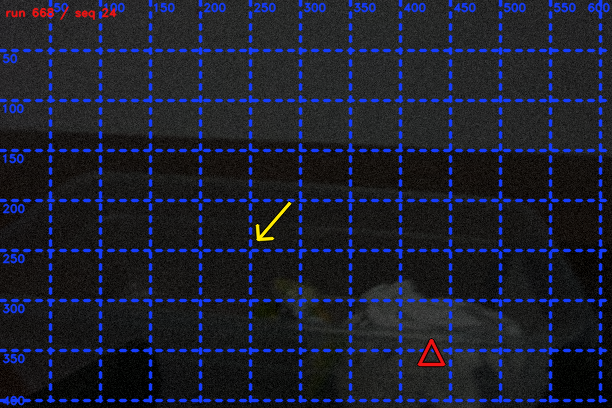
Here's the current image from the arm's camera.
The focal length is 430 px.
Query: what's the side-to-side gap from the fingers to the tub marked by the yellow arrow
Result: left: 71 millimeters
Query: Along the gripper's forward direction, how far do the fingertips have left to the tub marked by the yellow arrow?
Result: approximately 210 millimeters
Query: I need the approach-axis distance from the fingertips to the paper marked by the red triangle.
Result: approximately 79 millimeters
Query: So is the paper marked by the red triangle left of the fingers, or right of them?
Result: right
